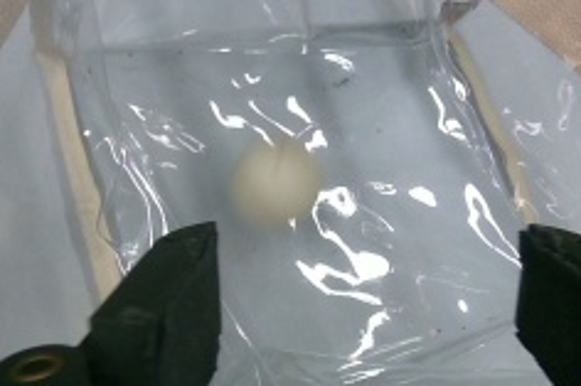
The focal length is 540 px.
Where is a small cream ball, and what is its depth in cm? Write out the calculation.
Location: (276, 183)
Opposite edges: (232, 184), (318, 184)
Size in pixels = 318 - 232 = 86 px
Actual size ~ 4.7 cm
Distance = focal length * actual size / size in pixels = 540 * 4.7 / 86 = 29.5 cm
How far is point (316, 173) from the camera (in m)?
0.298
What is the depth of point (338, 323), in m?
0.276
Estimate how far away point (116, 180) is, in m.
0.266
